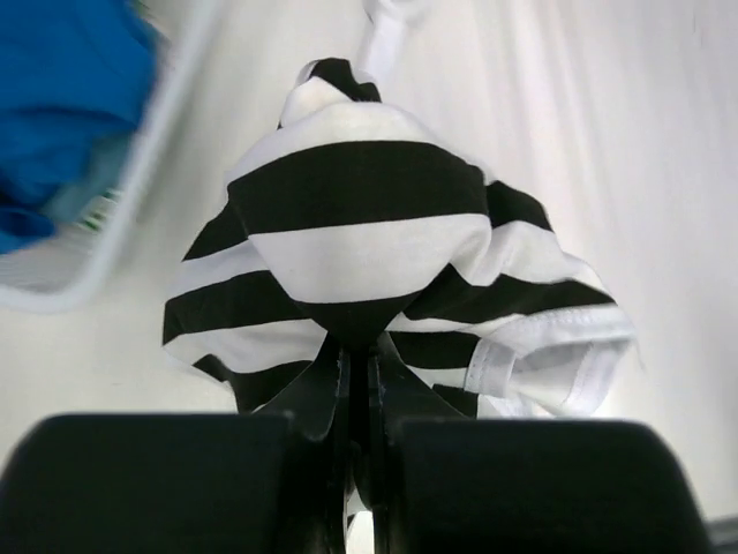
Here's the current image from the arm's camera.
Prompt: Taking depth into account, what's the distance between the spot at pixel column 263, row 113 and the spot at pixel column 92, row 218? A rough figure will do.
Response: 7 inches.

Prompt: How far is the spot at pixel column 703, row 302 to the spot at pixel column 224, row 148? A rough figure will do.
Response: 19 inches.

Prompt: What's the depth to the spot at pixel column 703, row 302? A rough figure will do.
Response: 17 inches.

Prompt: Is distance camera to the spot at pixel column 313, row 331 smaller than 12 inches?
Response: Yes.

